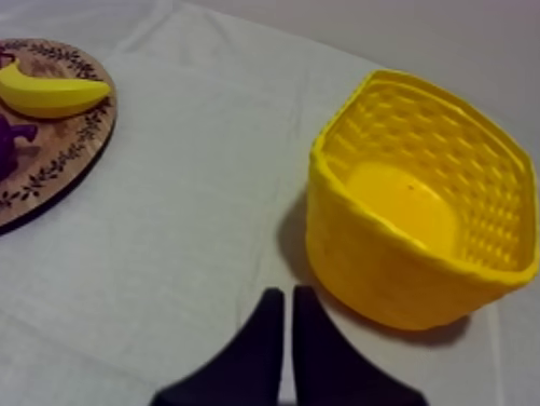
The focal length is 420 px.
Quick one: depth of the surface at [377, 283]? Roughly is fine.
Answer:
Around 27 centimeters.
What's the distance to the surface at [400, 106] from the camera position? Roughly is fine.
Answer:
Around 39 centimeters.
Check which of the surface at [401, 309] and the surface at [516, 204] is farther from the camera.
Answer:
The surface at [516, 204].
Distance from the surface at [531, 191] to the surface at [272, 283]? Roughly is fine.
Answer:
Around 23 centimeters.
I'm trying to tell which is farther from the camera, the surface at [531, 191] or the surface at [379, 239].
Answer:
The surface at [531, 191].
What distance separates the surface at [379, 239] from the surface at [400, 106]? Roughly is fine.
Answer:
Around 20 centimeters.
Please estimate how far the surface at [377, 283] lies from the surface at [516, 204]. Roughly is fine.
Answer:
Around 17 centimeters.
